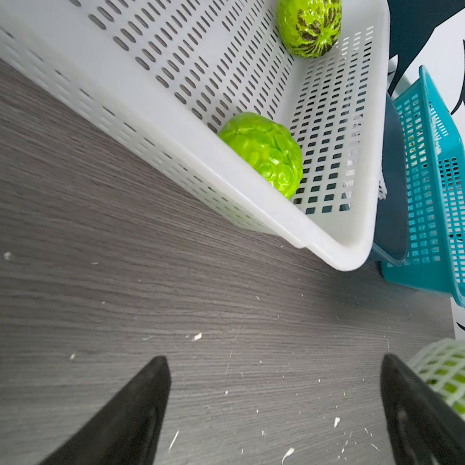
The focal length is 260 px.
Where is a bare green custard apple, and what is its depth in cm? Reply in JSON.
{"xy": [308, 18], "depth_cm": 27.6}
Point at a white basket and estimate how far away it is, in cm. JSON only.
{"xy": [155, 66], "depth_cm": 19.9}
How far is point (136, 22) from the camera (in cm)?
19.4
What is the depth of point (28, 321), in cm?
12.8
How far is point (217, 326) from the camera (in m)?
0.20
